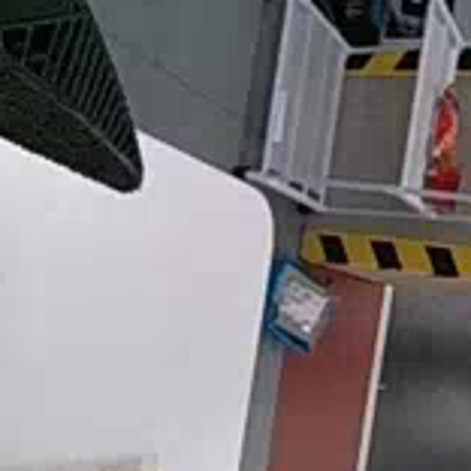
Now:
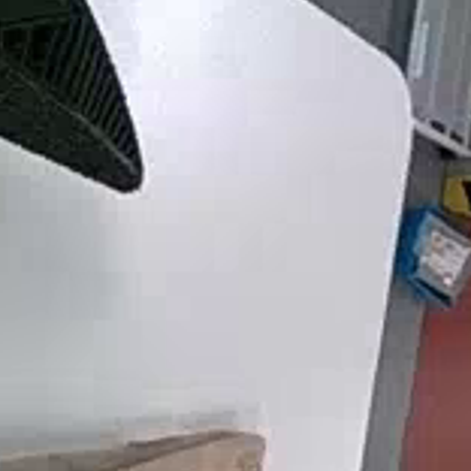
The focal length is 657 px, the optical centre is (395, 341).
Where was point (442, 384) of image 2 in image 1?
[302, 426]
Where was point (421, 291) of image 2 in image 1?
[280, 338]
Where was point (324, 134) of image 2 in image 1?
[208, 249]
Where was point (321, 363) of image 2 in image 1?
[204, 418]
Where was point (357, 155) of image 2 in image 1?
[232, 261]
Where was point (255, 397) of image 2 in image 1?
[155, 445]
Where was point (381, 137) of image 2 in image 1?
[250, 246]
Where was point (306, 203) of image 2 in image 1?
[194, 300]
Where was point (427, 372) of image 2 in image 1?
[288, 415]
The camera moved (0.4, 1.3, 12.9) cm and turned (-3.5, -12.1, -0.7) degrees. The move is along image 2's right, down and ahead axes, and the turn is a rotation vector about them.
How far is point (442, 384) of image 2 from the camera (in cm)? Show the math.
Match in image 1: (302, 426)
Lens distortion: small
Corrected for the turn = (302, 426) rotated by (3.5, 12.1, 0.7) degrees = (441, 385)
Parallax in x = 441 - 442 = -1 px, too small to triangulate
Depth by eye ≈ 241.4 cm
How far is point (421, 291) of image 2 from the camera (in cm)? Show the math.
Match in image 1: (280, 338)
Lens distortion: small
Corrected for the turn = (280, 338) rotated by (3.5, 12.1, 0.7) degrees = (420, 297)
Parallax in y = 297 - 291 = 6 px, too small to triangulate
Depth by eye ≈ 200.4 cm
